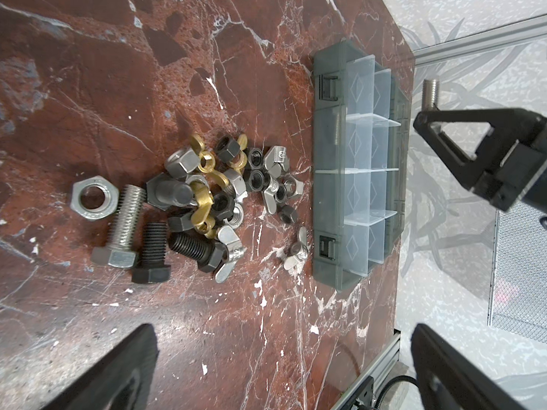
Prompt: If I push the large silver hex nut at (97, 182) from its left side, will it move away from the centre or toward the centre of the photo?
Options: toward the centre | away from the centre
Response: toward the centre

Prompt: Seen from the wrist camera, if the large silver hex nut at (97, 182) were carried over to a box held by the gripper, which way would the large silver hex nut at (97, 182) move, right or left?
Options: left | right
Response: right

